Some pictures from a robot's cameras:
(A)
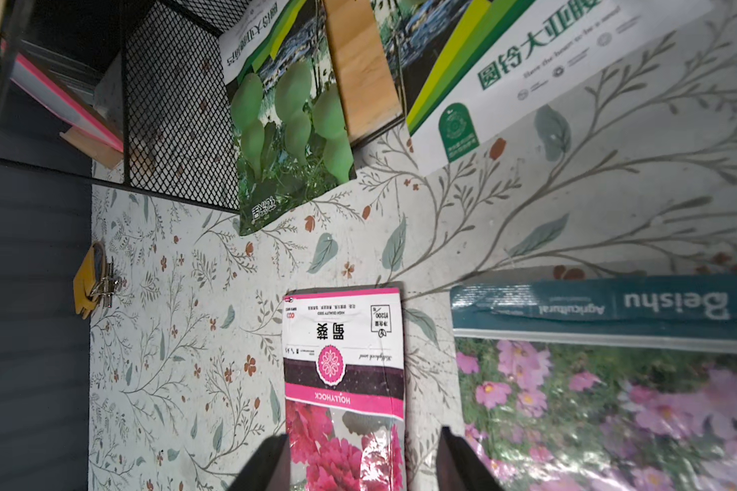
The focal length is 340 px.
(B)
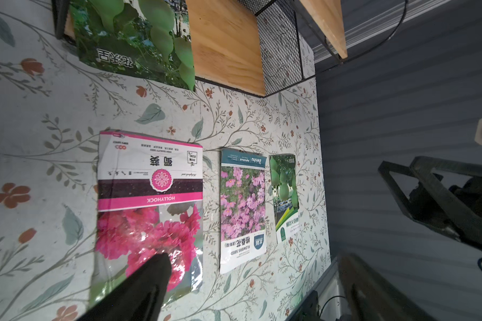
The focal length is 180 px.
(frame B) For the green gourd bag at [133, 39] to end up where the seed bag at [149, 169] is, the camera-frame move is 0 in to the right, 5 in down and 1 in forward.
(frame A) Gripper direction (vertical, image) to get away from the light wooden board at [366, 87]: down.
